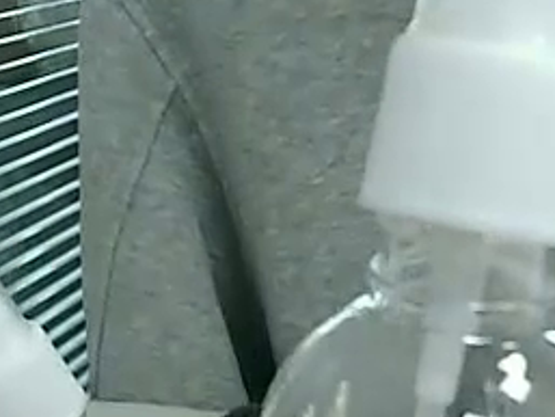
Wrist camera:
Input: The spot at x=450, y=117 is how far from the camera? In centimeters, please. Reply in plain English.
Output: The depth is 9.7 cm.
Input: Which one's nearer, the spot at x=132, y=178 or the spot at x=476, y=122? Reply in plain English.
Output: The spot at x=476, y=122 is closer.
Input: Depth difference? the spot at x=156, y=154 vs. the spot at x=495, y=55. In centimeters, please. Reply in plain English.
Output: by 28.7 cm
